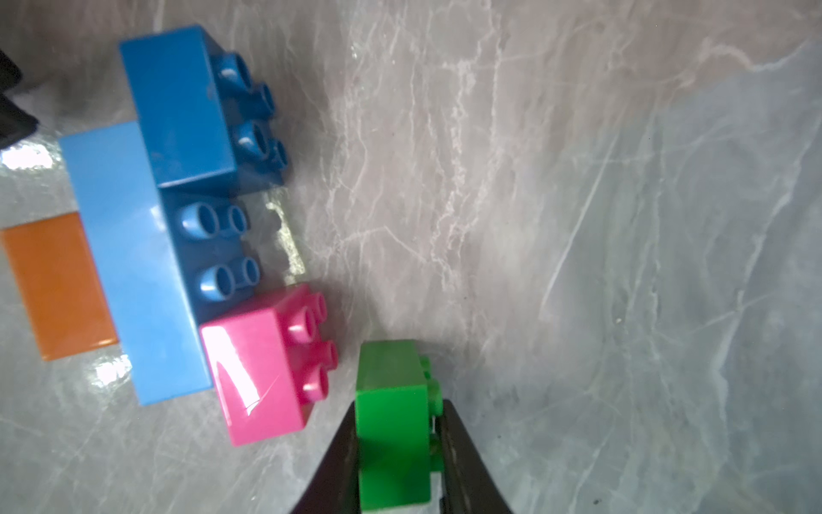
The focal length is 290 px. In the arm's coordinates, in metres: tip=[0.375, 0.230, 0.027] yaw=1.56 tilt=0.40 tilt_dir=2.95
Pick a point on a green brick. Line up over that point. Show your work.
Green brick: at (398, 400)
Going straight down, the gripper lands at: (404, 415)
Offset right in the image ≈ -0.003 m
Offset up in the image ≈ 0.015 m
Image right, in the arm's axes = (cos(yaw), sin(yaw)) = (cos(1.56), sin(1.56)) = (0.011, 1.000)
Image up, in the arm's axes = (-sin(yaw), cos(yaw)) = (-1.000, 0.011)
Move = offset right × image right + offset up × image up = -0.003 × (0.011, 1.000) + 0.015 × (-1.000, 0.011) = (-0.015, -0.003) m
Target = tip + move = (0.375, 0.230) + (-0.015, -0.003) = (0.360, 0.227) m
Length of the move = √((-0.015)² + (-0.003)²) = 0.015 m
Lined up already (within 0.02 m)? 0.015 < 0.02, so yes
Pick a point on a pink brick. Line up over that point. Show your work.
Pink brick: at (272, 361)
Going straight down, the gripper lands at: (404, 415)
Offset right in the image ≈ -0.036 m
Offset up in the image ≈ 0.025 m
Image right, in the arm's axes = (cos(yaw), sin(yaw)) = (cos(1.56), sin(1.56)) = (0.011, 1.000)
Image up, in the arm's axes = (-sin(yaw), cos(yaw)) = (-1.000, 0.011)
Move = offset right × image right + offset up × image up = -0.036 × (0.011, 1.000) + 0.025 × (-1.000, 0.011) = (-0.025, -0.036) m
Target = tip + move = (0.375, 0.230) + (-0.025, -0.036) = (0.350, 0.194) m
Length of the move = √((-0.025)² + (-0.036)²) = 0.044 m
Lined up already (within 0.02 m)? 0.044 ≥ 0.02, so no
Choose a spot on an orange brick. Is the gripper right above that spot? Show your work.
Orange brick: at (78, 306)
Going straight down, the gripper lands at: (404, 415)
Offset right in the image ≈ -0.082 m
Offset up in the image ≈ 0.039 m
Image right, in the arm's axes = (cos(yaw), sin(yaw)) = (cos(1.56), sin(1.56)) = (0.011, 1.000)
Image up, in the arm's axes = (-sin(yaw), cos(yaw)) = (-1.000, 0.011)
Move = offset right × image right + offset up × image up = -0.082 × (0.011, 1.000) + 0.039 × (-1.000, 0.011) = (-0.040, -0.082) m
Target = tip + move = (0.375, 0.230) + (-0.040, -0.082) = (0.335, 0.148) m
Length of the move = √((-0.040)² + (-0.082)²) = 0.091 m
Lined up (within 0.02 m)? 0.091 ≥ 0.02, so no
